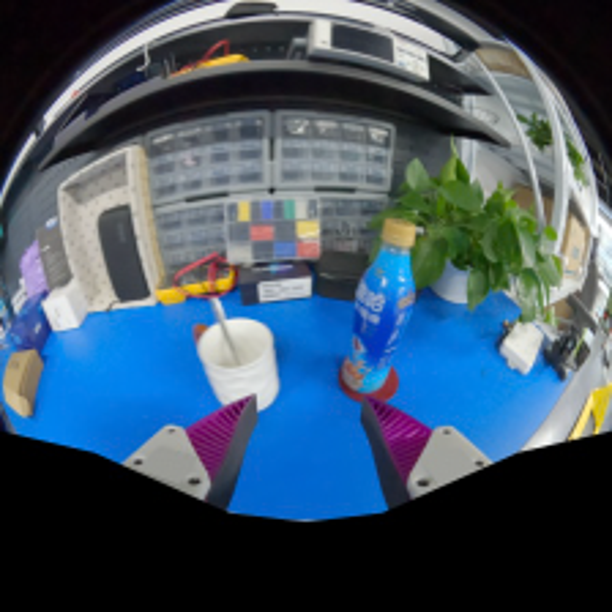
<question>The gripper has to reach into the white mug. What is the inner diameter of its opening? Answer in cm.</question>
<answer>7.5 cm</answer>
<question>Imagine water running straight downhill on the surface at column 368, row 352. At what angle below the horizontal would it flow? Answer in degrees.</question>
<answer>85°</answer>
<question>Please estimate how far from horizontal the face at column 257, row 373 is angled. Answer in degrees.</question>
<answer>89°</answer>
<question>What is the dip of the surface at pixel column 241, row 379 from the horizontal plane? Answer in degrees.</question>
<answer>89°</answer>
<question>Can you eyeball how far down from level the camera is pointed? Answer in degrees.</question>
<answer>37°</answer>
